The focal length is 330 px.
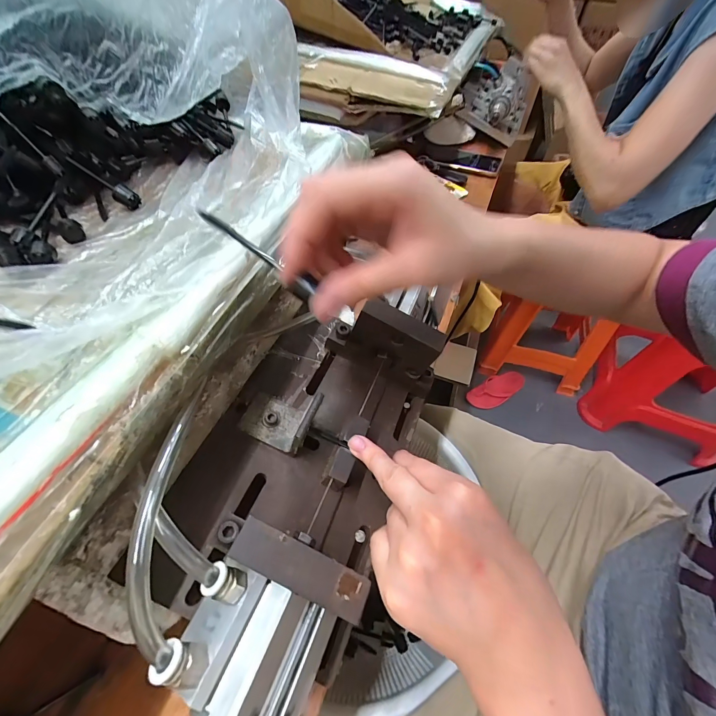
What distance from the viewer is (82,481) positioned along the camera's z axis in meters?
0.141

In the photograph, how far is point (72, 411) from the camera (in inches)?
5.64

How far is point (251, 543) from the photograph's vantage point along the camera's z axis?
0.160 metres

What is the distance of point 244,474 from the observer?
24.0cm

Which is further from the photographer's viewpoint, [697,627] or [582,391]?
[582,391]

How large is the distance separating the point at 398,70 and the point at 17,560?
74.8 cm

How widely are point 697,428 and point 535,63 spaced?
40.54 inches

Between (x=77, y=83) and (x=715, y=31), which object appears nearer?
(x=77, y=83)

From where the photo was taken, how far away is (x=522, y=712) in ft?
0.444

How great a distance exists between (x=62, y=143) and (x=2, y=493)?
0.992 feet

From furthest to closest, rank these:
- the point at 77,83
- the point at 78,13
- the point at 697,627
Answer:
the point at 77,83
the point at 78,13
the point at 697,627

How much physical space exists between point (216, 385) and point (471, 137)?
2.521 ft

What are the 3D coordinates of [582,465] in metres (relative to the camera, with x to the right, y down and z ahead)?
(0.283, 0.135, 0.416)

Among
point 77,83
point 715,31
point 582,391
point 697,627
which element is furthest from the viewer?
point 582,391

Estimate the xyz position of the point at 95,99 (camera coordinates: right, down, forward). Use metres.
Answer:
(-0.214, -0.211, 0.270)

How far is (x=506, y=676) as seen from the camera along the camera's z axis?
0.455 ft

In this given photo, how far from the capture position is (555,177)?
93.8cm

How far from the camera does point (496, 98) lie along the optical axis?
67.4 centimetres

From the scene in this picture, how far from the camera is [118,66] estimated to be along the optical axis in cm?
26.0

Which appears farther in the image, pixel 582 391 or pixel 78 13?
pixel 582 391

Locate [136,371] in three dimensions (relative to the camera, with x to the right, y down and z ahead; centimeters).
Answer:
(-10.8, 0.7, 16.1)

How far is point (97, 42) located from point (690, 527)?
54.1 centimetres

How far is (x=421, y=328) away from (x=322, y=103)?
55.3 cm
